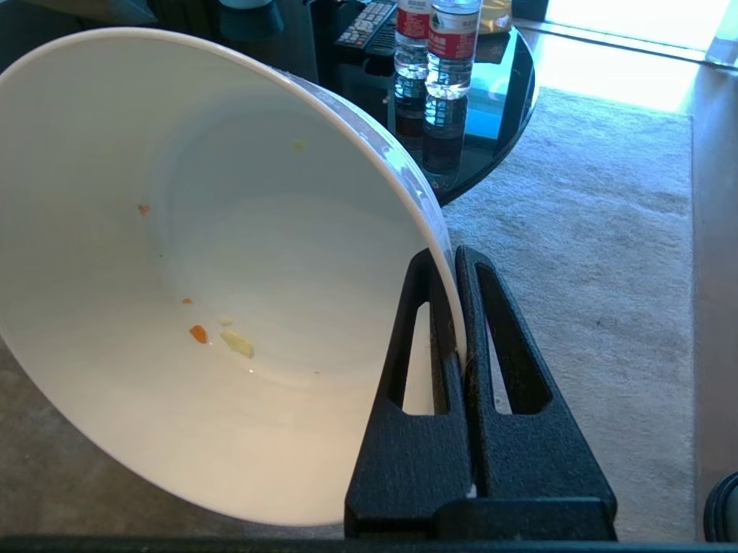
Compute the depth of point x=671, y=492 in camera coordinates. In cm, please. 71.8
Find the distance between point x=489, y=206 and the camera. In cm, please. 118.1
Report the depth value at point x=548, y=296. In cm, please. 98.3
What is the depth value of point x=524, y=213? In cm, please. 115.9
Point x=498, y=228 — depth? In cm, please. 112.8
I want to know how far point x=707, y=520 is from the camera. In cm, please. 69.0
